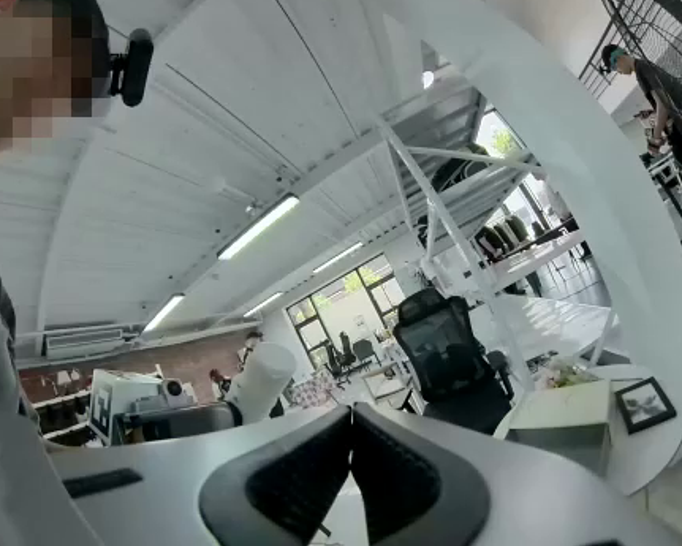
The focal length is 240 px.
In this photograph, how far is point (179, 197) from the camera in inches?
83.29

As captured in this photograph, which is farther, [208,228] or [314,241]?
[314,241]

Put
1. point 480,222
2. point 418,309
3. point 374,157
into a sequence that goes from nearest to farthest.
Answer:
point 418,309 < point 480,222 < point 374,157

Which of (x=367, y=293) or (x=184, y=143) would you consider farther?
(x=367, y=293)

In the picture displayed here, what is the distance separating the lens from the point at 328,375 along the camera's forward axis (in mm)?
3436

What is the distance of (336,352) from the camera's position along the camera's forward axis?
440.3 centimetres

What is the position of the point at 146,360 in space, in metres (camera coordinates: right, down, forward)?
(-3.849, 1.637, 3.830)

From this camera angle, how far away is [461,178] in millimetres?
1078

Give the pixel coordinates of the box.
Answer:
(573, 407)

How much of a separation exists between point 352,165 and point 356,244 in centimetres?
210.6

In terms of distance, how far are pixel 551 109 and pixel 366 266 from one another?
414.6 cm

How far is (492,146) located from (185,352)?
23.124 ft

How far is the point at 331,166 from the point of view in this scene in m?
2.647

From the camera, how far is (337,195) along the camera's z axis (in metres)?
3.490

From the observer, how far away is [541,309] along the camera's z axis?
1.348 m

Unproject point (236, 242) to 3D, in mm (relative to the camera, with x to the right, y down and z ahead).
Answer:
(-1211, -355, 2672)

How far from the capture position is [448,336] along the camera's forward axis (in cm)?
139.4

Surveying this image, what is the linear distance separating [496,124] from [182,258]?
555.8 cm
